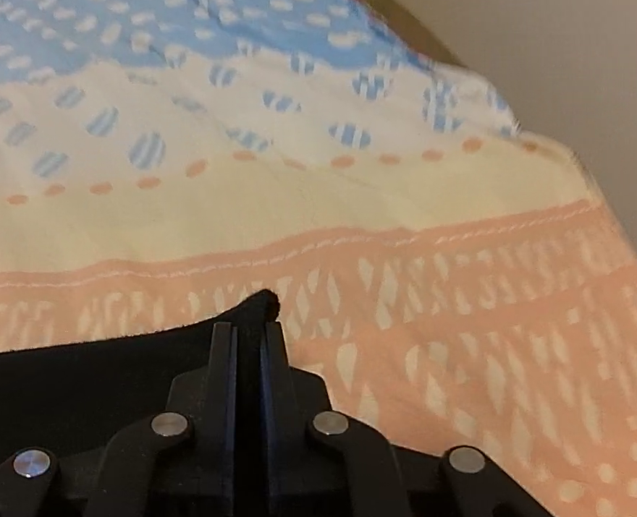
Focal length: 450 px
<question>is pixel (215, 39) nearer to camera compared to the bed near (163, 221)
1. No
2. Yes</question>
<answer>1.</answer>
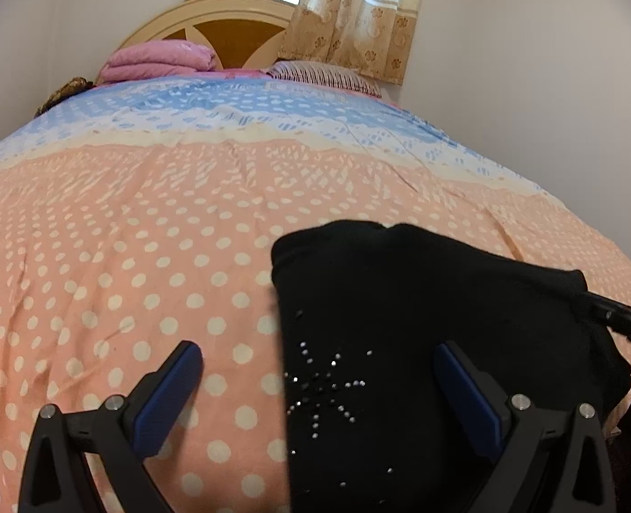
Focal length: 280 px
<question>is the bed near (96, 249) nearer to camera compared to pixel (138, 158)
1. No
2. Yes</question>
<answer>2.</answer>
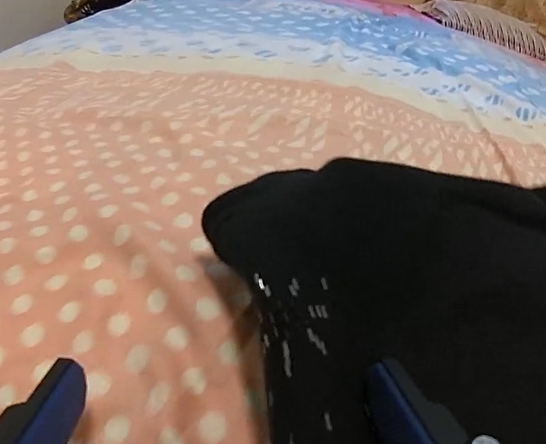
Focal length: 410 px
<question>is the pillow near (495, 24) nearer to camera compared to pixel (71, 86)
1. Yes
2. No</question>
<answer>2.</answer>
